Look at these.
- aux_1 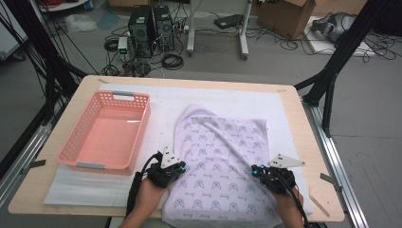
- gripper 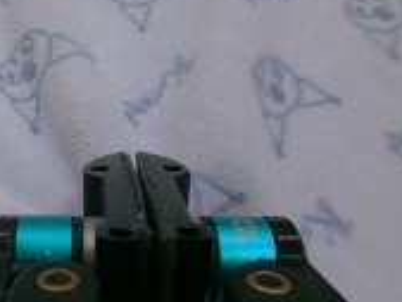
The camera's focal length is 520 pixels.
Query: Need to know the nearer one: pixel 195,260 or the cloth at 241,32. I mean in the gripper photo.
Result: pixel 195,260
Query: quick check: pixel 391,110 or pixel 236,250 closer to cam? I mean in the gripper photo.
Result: pixel 236,250
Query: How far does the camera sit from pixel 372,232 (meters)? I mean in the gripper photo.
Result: 0.123
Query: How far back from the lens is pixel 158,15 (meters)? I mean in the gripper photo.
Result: 0.160
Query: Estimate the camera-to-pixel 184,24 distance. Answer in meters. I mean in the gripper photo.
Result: 0.158
